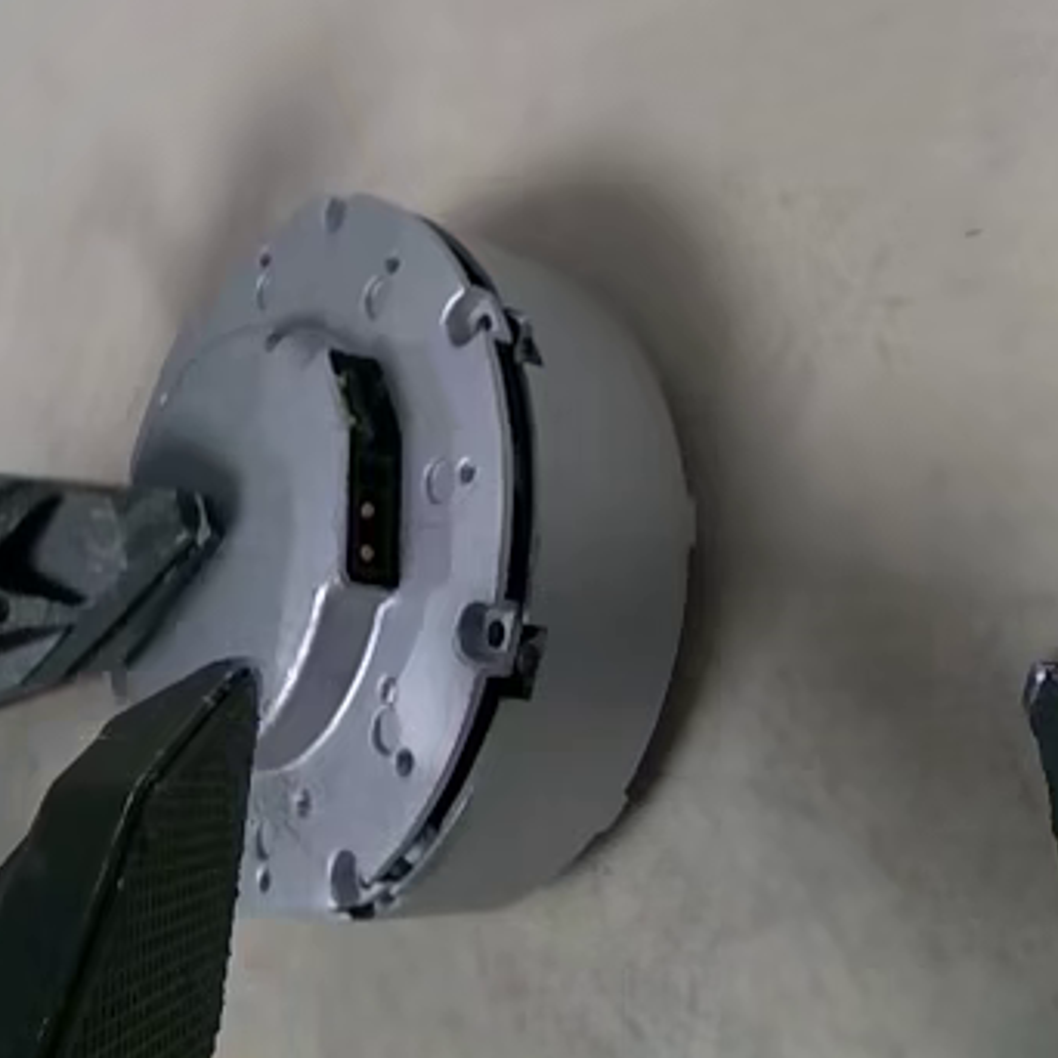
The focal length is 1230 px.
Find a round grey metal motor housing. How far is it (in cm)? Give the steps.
Pixel: (422, 431)
Endpoints: (395, 912), (424, 220)
Size in pixels = sqrt((424 - 395)**2 + (912 - 220)**2) = 693 px
Real size ~ 7.3 cm
Distance from the camera = focal length * real size / size in pixels = 1230 * 7.3 / 693 = 13.0 cm
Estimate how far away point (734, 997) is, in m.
0.124
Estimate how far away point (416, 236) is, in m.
0.135
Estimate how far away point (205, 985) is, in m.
0.084
